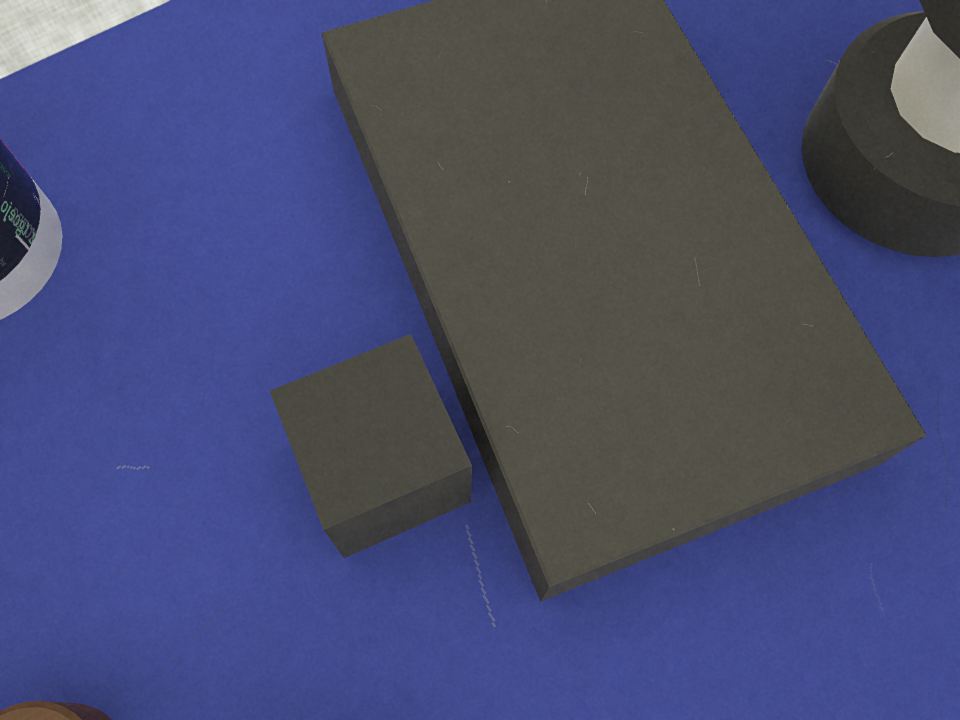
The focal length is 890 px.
Estimate how far from the lens the cube @ (374, 445) is. (Unit: m)
The depth is 0.207 m.
depth of the spot at pixel (817, 264)
(Unit: m)
0.237 m.
How far away does the box @ (608, 276) sit from the point where this was shot? (Unit: m)
Maybe 0.234 m.
Estimate depth: the spot at pixel (512, 15). (Unit: m)
The camera is 0.268 m from the spot at pixel (512, 15).
What's the camera depth reading for the spot at pixel (845, 363)? (Unit: m)
0.226 m.
